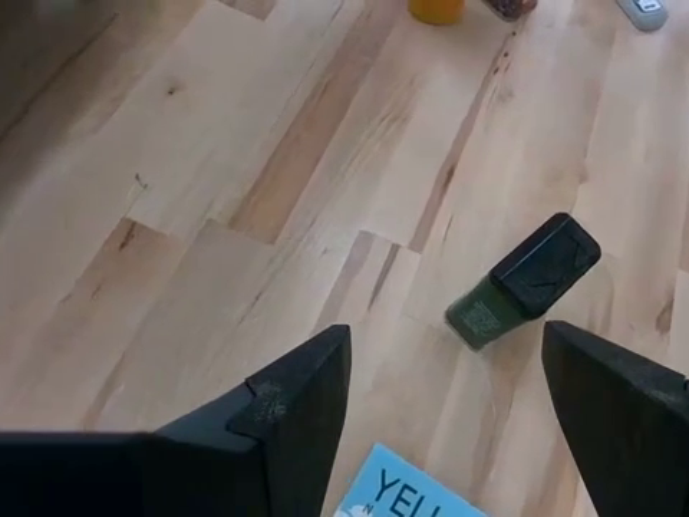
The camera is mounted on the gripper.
**How close are the fingertips to the tin near column 524, row 280, distance-wise?**
Looks like 12.0 cm.

